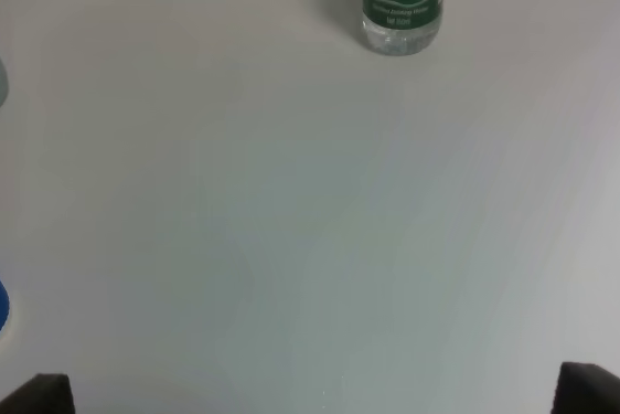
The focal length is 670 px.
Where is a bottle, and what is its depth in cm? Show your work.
Position in the image: (401, 27)
Edges: (364, 27), (439, 27)
Span in the image = 439 - 364 = 75 px
Actual span ≈ 5.8 cm
Depth = focal length · actual span / span in the image = 670 · 5.8 / 75 = 51.8 cm
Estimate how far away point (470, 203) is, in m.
0.43
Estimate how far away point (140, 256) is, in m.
0.40
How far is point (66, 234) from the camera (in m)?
0.41
